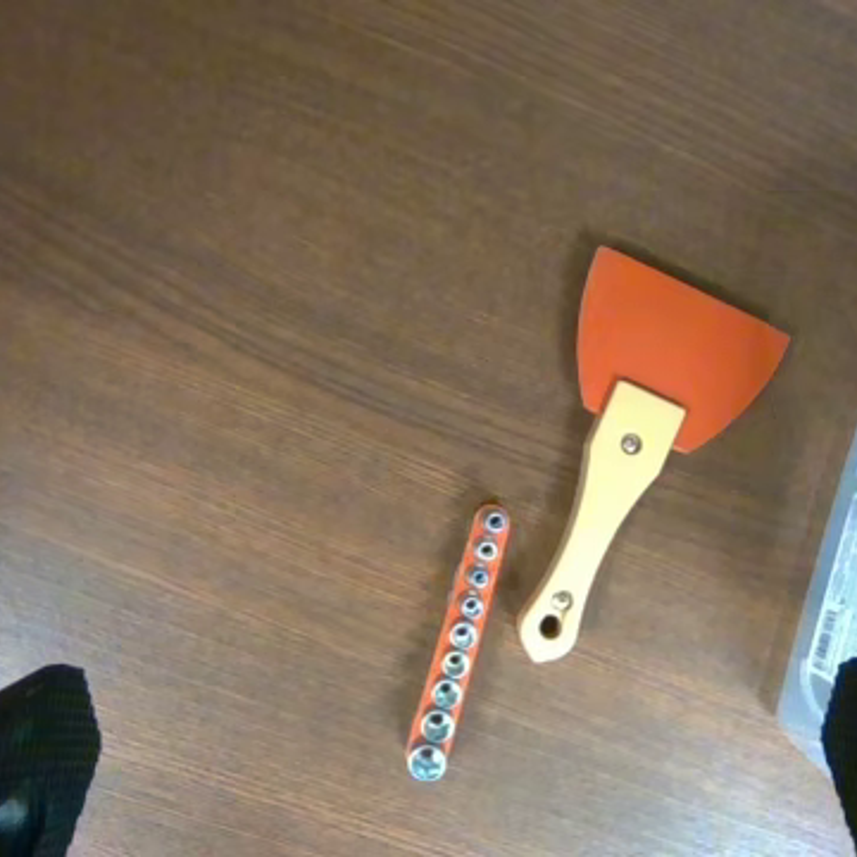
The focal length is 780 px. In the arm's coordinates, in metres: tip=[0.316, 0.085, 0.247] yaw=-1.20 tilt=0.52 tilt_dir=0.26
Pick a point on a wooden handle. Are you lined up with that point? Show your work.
Wooden handle: pixel (636, 427)
Where the gripper would land: (427, 538)
Gap right in the picture ~ 0.092 m
Gap up in the picture ~ 0.051 m
Picture right, in the arm's axes = (cos(yaw), sin(yaw)) = (cos(-1.20), sin(-1.20)) = (0.362, -0.932)
Picture up, in the arm's axes = (-sin(yaw), cos(yaw)) = (0.932, 0.362)
Move = gap right * picture right + gap up * picture up = 0.092 * (0.362, -0.932) + 0.051 * (0.932, 0.362) = (0.081, -0.067) m
Goal = tip + move = (0.316, 0.085) + (0.081, -0.067) = (0.397, 0.018) m
Distance to move = sqrt(0.081**2 + (-0.067)**2) = 0.105 m
Lined up (within 0.02 m)? 0.105 >= 0.02, so no
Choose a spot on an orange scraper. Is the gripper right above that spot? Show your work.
Orange scraper: pixel (679, 358)
Where the gripper would land: (427, 538)
Gap right in the picture ~ 0.113 m
Gap up in the picture ~ 0.083 m
Picture right, in the arm's axes = (cos(yaw), sin(yaw)) = (cos(-1.20), sin(-1.20)) = (0.362, -0.932)
Picture up, in the arm's axes = (-sin(yaw), cos(yaw)) = (0.932, 0.362)
Move = gap right * picture right + gap up * picture up = 0.113 * (0.362, -0.932) + 0.083 * (0.932, 0.362) = (0.118, -0.075) m
Goal = tip + move = (0.316, 0.085) + (0.118, -0.075) = (0.434, 0.010) m
Distance to move = sqrt(0.118**2 + (-0.075)**2) = 0.140 m
Lined up (within 0.02 m)? 0.140 >= 0.02, so no
